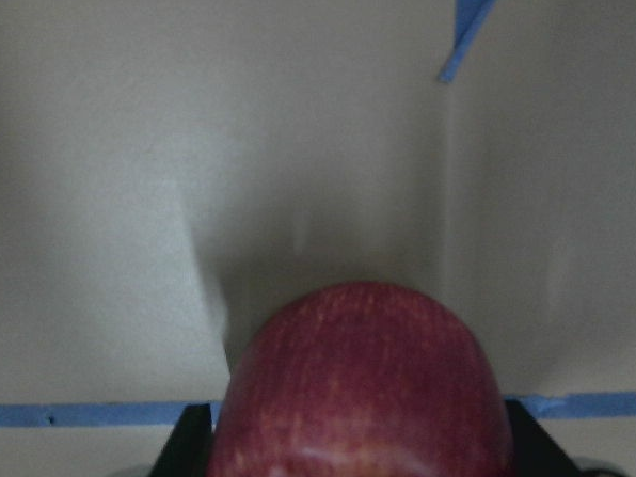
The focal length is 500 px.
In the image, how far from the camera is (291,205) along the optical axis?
5.29 inches

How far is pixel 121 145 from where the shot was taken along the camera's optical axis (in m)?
0.131

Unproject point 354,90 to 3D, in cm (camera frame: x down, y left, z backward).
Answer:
(-3.6, -0.9, -12.2)

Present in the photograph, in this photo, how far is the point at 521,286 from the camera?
5.49 inches

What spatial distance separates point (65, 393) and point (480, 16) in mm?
167

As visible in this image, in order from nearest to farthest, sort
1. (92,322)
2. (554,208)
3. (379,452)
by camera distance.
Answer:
1. (379,452)
2. (554,208)
3. (92,322)

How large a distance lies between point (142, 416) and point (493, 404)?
11.2cm

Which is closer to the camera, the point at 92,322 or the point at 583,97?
the point at 583,97

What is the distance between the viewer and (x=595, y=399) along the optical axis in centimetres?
15.3

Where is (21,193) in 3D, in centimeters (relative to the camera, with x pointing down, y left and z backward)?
(-1.3, 8.3, -13.8)

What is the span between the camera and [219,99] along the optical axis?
0.125 m

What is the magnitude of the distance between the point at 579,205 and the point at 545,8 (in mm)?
50

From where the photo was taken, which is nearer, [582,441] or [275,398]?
[275,398]

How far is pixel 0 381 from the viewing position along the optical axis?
0.165 metres

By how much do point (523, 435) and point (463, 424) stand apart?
0.067ft

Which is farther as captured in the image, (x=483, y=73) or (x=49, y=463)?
(x=49, y=463)

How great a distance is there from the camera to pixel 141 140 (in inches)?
5.12

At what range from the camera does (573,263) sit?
136 mm

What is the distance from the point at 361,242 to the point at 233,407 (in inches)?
2.16

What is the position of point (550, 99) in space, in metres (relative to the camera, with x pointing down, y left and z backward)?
(-0.033, -0.056, -0.120)

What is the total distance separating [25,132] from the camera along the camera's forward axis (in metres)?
0.131

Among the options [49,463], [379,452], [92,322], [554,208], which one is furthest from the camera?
[49,463]
